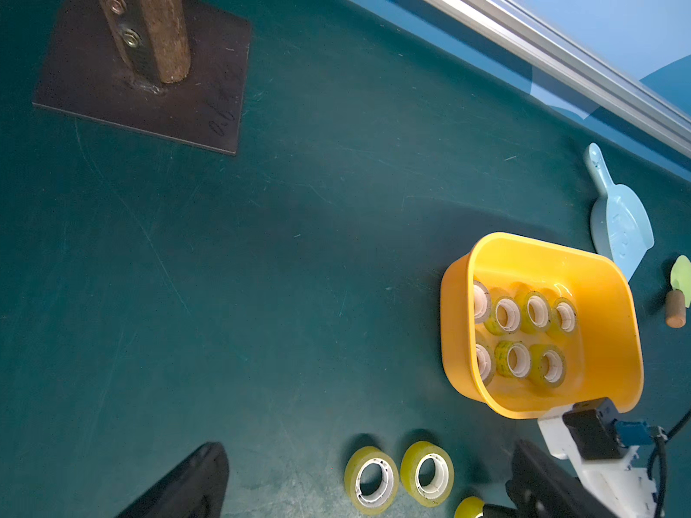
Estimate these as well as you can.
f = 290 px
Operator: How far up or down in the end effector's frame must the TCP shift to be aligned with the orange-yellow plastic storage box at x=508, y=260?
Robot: It's 5.2 centimetres down.
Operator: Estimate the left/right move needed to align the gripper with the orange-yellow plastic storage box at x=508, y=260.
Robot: My estimate is 16.2 centimetres to the right.
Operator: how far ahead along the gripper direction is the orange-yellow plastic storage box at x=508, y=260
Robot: Close to 24.7 centimetres.
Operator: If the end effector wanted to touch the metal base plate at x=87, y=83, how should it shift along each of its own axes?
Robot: You'd move 22.9 centimetres to the left, 11.2 centimetres up and 21.4 centimetres forward.
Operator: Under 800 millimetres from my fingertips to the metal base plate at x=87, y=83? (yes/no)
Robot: Yes.
